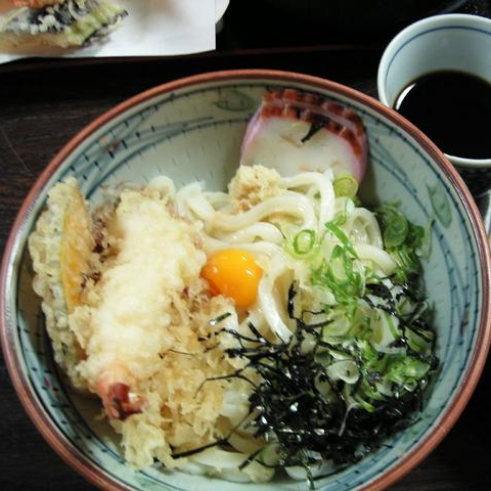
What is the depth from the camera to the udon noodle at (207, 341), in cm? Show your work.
Edge pixels: (44, 320), (431, 320)
Real size parallel to the image plane ≈ 15.6 cm
Size in pixels = 431 - 44 = 387 px
Focal length ≈ 640 px
Distance = focal length * real size / size in pixels = 640 * 15.6 / 387 = 25.8 cm
